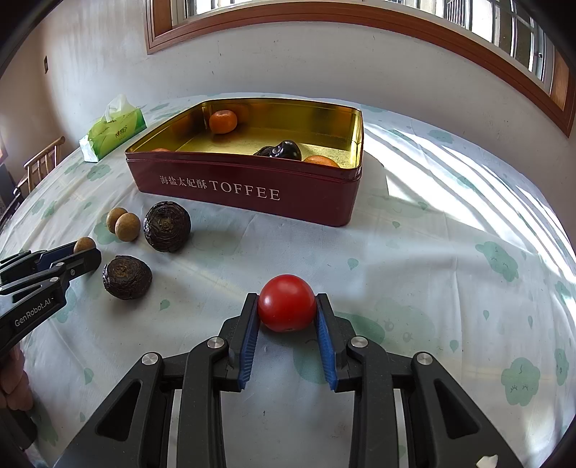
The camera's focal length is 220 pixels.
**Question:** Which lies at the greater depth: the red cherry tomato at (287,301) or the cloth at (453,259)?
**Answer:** the cloth

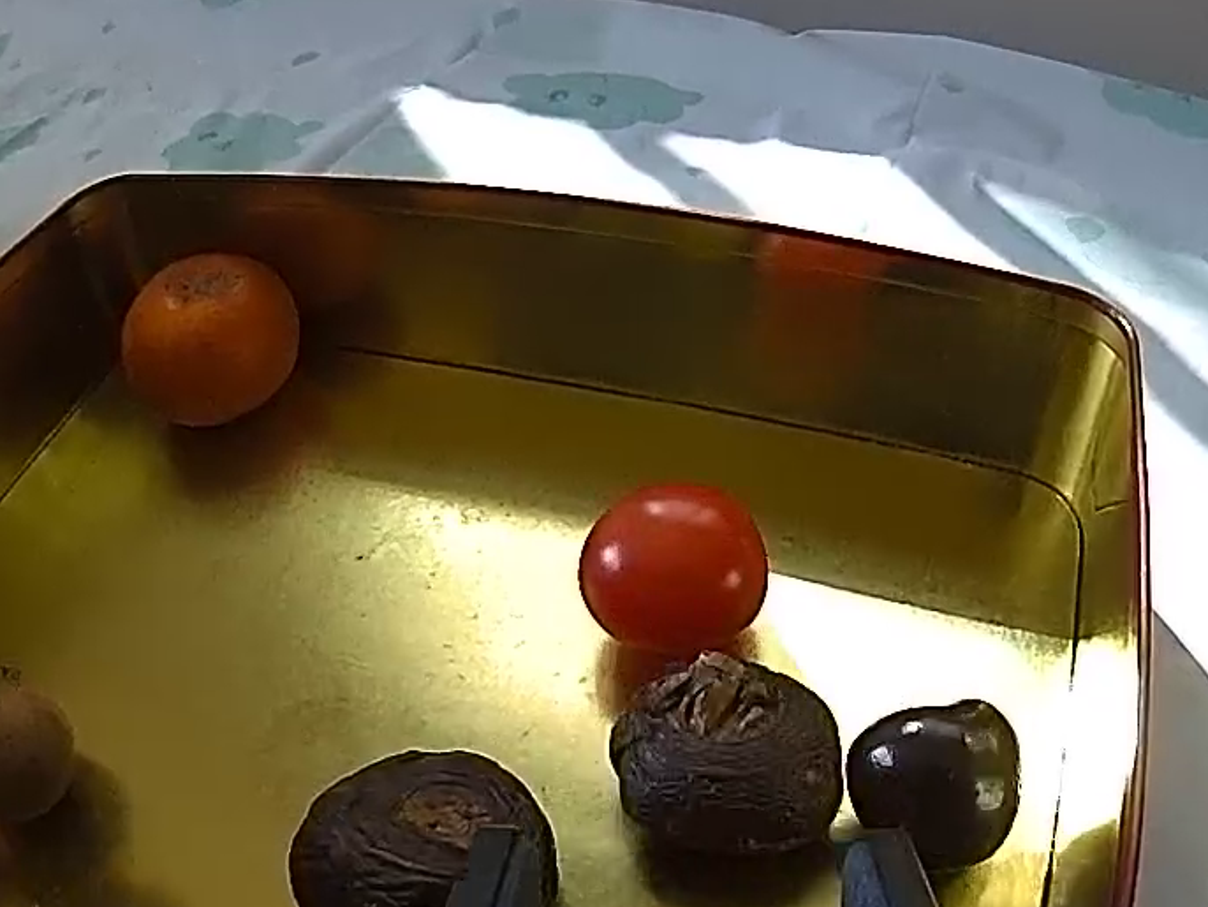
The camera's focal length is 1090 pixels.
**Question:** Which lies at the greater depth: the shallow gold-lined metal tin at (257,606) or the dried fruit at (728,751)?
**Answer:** the shallow gold-lined metal tin

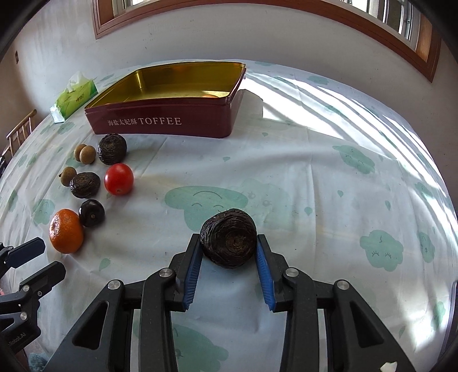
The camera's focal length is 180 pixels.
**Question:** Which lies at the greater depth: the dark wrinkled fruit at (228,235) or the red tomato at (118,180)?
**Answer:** the red tomato

